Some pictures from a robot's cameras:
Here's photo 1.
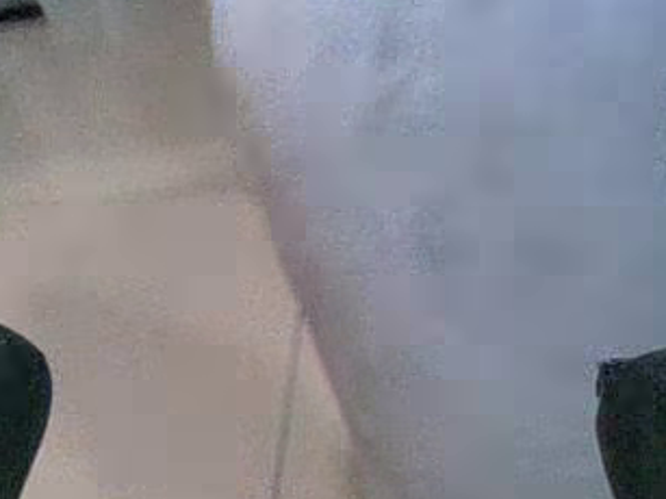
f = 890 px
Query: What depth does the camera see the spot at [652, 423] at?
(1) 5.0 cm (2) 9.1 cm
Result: 2
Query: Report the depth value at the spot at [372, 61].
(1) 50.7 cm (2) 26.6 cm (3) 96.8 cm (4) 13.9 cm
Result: 2
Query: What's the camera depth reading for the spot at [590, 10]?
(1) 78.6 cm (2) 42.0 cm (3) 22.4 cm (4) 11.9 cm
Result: 3
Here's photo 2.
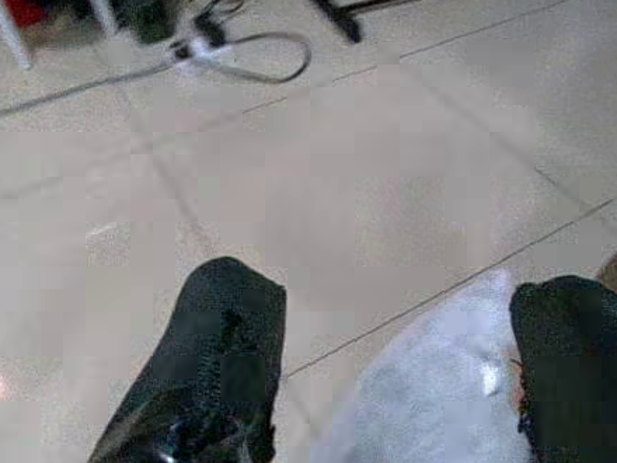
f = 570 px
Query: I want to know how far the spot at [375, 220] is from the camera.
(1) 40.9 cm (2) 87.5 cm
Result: 2
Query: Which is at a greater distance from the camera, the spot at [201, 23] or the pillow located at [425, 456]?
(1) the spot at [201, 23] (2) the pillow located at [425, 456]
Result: 1
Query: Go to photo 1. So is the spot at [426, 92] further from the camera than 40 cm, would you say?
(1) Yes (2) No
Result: 2
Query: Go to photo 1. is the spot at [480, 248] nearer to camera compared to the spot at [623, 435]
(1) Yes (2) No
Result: 2
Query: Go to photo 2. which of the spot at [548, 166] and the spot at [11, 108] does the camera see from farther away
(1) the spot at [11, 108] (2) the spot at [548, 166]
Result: 1
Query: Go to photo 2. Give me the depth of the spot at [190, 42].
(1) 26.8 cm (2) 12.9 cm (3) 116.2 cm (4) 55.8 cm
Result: 3
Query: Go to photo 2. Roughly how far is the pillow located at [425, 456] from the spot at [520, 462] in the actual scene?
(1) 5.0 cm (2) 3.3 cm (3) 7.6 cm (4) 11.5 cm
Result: 1
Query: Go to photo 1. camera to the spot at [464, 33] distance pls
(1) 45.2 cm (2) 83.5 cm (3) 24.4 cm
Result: 3
